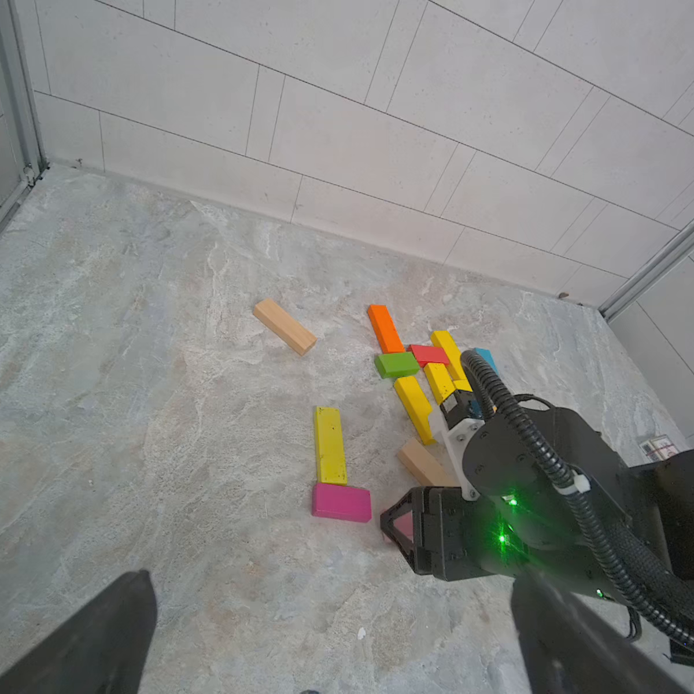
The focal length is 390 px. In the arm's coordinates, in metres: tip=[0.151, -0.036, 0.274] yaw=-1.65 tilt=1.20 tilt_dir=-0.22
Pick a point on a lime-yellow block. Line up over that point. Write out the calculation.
Lime-yellow block: pixel (326, 415)
Spot straight below the gripper: (214, 674)
Offset right in the picture ≈ 0.079 m
Offset up in the picture ≈ 0.222 m
Picture right, in the arm's axes = (cos(yaw), sin(yaw)) = (cos(-1.65), sin(-1.65)) = (-0.079, -0.997)
Picture up, in the arm's axes = (-sin(yaw), cos(yaw)) = (0.997, -0.079)
Move = offset right * picture right + offset up * picture up = 0.079 * (-0.079, -0.997) + 0.222 * (0.997, -0.079) = (0.215, -0.096) m
Goal = tip + move = (0.151, -0.036) + (0.215, -0.096) = (0.366, -0.132) m
Length of the move = sqrt(0.215^2 + (-0.096)^2) = 0.235 m
Already lined up (within 0.02 m)? 0.235 >= 0.02, so no
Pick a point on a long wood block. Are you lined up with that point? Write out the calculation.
Long wood block: pixel (268, 312)
Spot straight below the gripper: (214, 674)
Offset right in the picture ≈ -0.003 m
Offset up in the picture ≈ 0.349 m
Picture right, in the arm's axes = (cos(yaw), sin(yaw)) = (cos(-1.65), sin(-1.65)) = (-0.079, -0.997)
Picture up, in the arm's axes = (-sin(yaw), cos(yaw)) = (0.997, -0.079)
Move = offset right * picture right + offset up * picture up = -0.003 * (-0.079, -0.997) + 0.349 * (0.997, -0.079) = (0.348, -0.025) m
Goal = tip + move = (0.151, -0.036) + (0.348, -0.025) = (0.499, -0.061) m
Length of the move = sqrt(0.348^2 + (-0.025)^2) = 0.349 m
Lined up (within 0.02 m)? 0.349 >= 0.02, so no
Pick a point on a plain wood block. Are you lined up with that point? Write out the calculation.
Plain wood block: pixel (419, 461)
Spot straight below the gripper: (214, 674)
Offset right in the picture ≈ 0.186 m
Offset up in the picture ≈ 0.181 m
Picture right, in the arm's axes = (cos(yaw), sin(yaw)) = (cos(-1.65), sin(-1.65)) = (-0.079, -0.997)
Picture up, in the arm's axes = (-sin(yaw), cos(yaw)) = (0.997, -0.079)
Move = offset right * picture right + offset up * picture up = 0.186 * (-0.079, -0.997) + 0.181 * (0.997, -0.079) = (0.166, -0.200) m
Goal = tip + move = (0.151, -0.036) + (0.166, -0.200) = (0.317, -0.236) m
Length of the move = sqrt(0.166^2 + (-0.200)^2) = 0.260 m
Lined up (within 0.02 m)? 0.260 >= 0.02, so no
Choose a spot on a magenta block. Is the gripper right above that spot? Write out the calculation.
Magenta block: pixel (342, 502)
Spot straight below the gripper: (214, 674)
Offset right in the picture ≈ 0.096 m
Offset up in the picture ≈ 0.129 m
Picture right, in the arm's axes = (cos(yaw), sin(yaw)) = (cos(-1.65), sin(-1.65)) = (-0.079, -0.997)
Picture up, in the arm's axes = (-sin(yaw), cos(yaw)) = (0.997, -0.079)
Move = offset right * picture right + offset up * picture up = 0.096 * (-0.079, -0.997) + 0.129 * (0.997, -0.079) = (0.121, -0.106) m
Goal = tip + move = (0.151, -0.036) + (0.121, -0.106) = (0.272, -0.142) m
Length of the move = sqrt(0.121^2 + (-0.106)^2) = 0.161 m
Lined up (within 0.02 m)? 0.161 >= 0.02, so no
